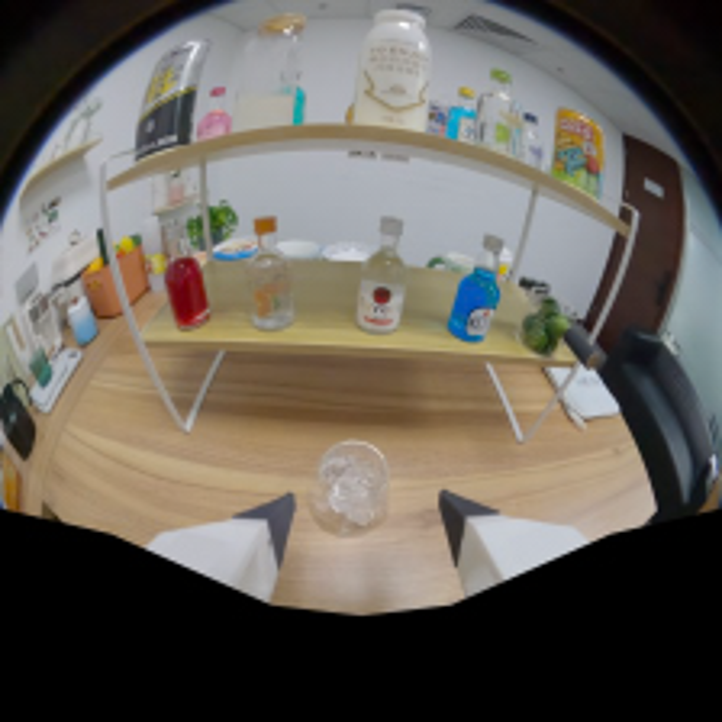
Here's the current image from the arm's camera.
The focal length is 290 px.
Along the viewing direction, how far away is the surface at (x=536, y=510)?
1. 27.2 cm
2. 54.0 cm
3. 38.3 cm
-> 1. 27.2 cm
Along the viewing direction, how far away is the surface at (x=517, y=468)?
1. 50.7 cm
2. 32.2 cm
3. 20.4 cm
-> 2. 32.2 cm
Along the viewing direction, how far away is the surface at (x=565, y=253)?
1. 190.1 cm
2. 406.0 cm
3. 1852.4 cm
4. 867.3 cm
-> 1. 190.1 cm
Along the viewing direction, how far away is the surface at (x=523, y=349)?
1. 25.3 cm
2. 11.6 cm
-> 1. 25.3 cm
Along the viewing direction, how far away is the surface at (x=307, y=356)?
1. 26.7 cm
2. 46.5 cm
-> 2. 46.5 cm
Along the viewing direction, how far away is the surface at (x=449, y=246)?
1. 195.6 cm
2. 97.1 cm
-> 1. 195.6 cm
